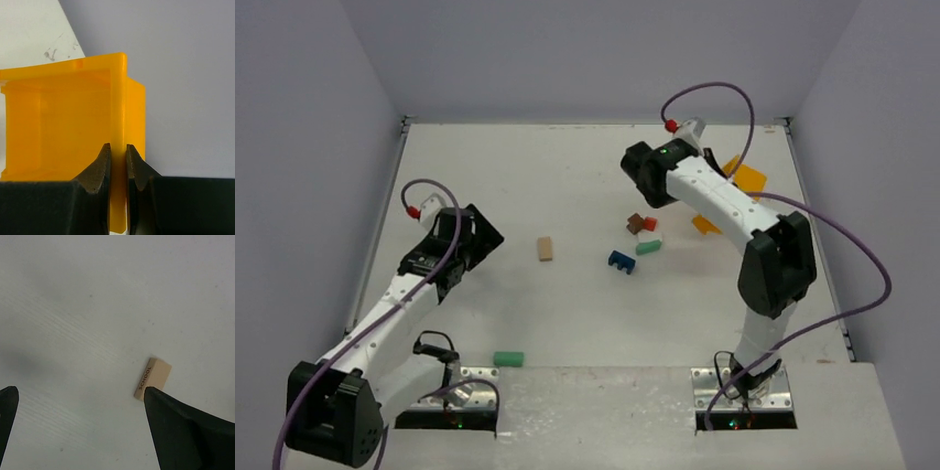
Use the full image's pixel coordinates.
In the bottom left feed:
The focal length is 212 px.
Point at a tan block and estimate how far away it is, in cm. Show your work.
Pixel: (152, 377)
Edge pixels: (142, 376), (164, 386)
Apparent span = sqrt((164 - 142)^2 + (386 - 376)^2) = 24 px
Real span ≈ 3.3 cm
Distance from the camera = focal length * real span / apparent span = 212 * 3.3 / 24 = 29.1 cm
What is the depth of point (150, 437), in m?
0.31
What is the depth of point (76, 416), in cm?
26.1
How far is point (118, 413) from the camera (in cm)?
28.4
